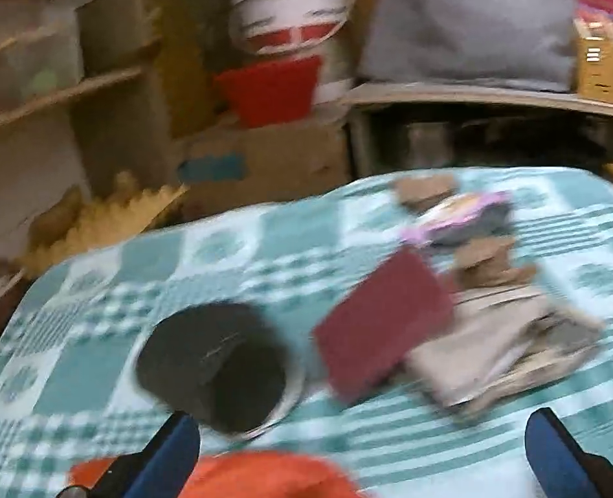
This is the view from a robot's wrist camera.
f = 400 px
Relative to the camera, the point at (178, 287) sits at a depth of 34.2 centimeters.
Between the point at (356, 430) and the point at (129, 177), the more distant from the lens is the point at (129, 177).
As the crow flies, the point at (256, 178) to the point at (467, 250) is 57.0 centimeters.
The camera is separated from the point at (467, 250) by 22.5 centimeters.
